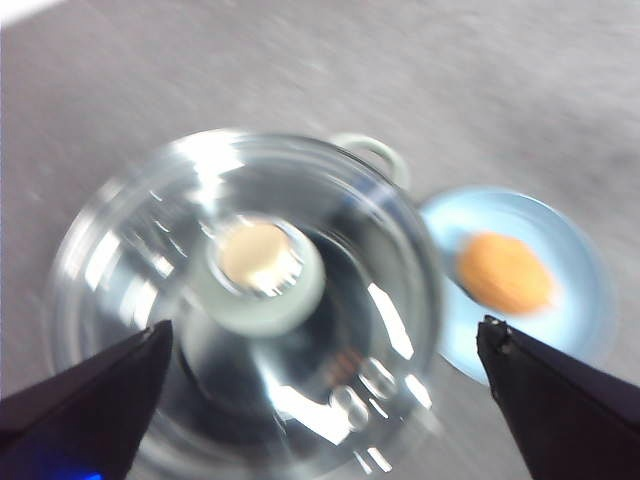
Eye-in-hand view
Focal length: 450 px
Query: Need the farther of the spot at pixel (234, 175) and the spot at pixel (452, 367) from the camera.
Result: the spot at pixel (452, 367)
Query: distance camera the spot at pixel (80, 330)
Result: 26.6 cm
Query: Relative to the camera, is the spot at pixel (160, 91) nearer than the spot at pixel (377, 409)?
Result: no
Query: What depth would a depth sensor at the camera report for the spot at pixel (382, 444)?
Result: 26.1 cm
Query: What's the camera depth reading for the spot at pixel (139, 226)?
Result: 29.8 cm
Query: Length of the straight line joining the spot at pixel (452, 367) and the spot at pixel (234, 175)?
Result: 25.8 cm
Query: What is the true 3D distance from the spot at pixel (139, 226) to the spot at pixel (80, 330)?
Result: 7.2 cm
